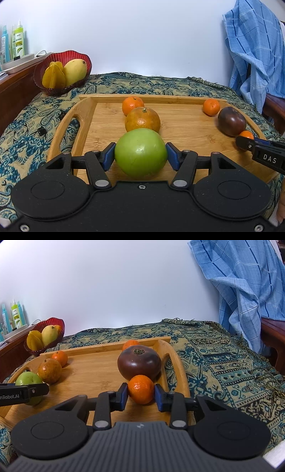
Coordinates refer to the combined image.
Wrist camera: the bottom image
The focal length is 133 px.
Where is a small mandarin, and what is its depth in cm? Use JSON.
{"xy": [141, 389], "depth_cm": 12.9}
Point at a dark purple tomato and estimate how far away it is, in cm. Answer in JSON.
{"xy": [140, 365], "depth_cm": 17.8}
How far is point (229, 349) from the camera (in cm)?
27.0
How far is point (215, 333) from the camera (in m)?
0.378
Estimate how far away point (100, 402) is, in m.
0.079
